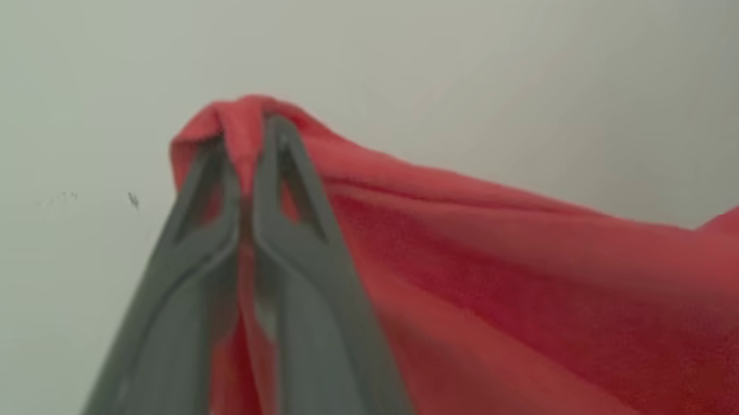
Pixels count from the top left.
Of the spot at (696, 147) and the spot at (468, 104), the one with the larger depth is the spot at (696, 147).
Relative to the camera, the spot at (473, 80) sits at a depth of 45.7 centimetres.
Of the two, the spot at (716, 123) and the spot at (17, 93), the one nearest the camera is the spot at (17, 93).
